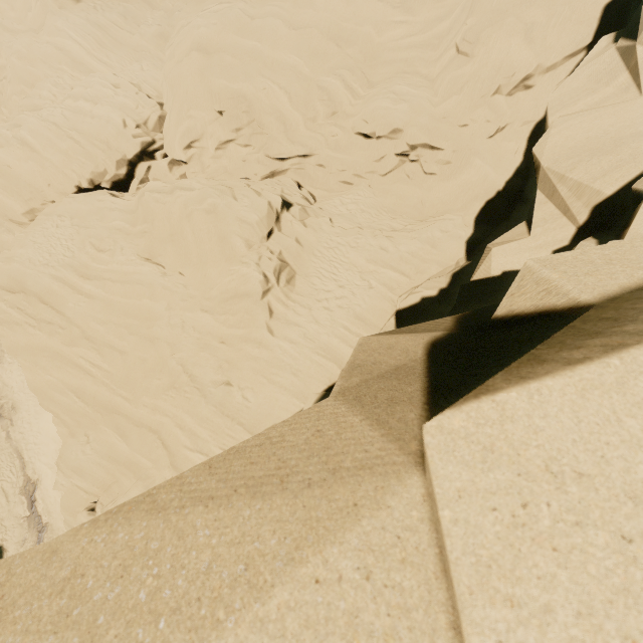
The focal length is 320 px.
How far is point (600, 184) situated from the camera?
145 inches

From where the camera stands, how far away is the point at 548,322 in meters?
0.97

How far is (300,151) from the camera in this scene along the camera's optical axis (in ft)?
54.9

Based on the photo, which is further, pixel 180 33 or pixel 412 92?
pixel 180 33

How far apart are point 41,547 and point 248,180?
1963 cm

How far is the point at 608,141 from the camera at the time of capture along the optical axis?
3883 mm

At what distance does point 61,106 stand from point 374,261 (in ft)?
67.2

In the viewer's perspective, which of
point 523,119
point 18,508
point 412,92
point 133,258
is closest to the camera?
point 523,119

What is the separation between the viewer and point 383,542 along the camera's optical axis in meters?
0.48

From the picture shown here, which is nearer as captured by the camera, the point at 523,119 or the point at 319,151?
the point at 523,119

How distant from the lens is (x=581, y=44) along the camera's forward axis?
11.2 meters

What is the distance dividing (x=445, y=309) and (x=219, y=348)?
894cm

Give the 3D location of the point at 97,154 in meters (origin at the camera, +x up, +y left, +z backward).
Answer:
(9.53, 12.73, -18.31)

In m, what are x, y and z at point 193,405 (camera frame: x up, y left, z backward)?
(-2.99, 4.57, -11.46)

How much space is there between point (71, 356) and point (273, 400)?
39.4 ft

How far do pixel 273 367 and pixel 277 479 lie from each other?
36.6ft

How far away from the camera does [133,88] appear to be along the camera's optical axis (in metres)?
20.0

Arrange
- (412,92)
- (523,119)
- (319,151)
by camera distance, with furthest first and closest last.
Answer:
1. (319,151)
2. (412,92)
3. (523,119)

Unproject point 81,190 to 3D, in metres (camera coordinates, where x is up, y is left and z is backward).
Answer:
(7.85, 14.35, -19.25)

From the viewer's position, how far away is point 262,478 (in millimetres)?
688

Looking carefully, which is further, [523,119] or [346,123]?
[346,123]

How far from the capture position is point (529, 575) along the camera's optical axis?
34 cm

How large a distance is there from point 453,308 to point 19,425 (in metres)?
29.0
